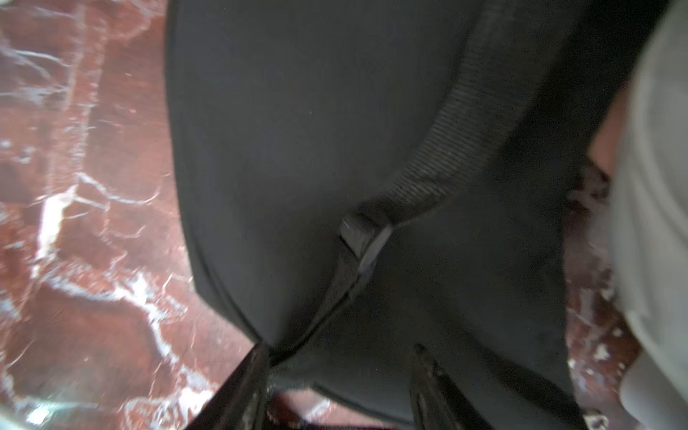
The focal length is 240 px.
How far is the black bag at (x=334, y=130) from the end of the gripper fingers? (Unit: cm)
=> 8.7 cm
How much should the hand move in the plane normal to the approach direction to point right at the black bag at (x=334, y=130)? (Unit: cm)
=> left: 0.2 cm, up: 7.2 cm
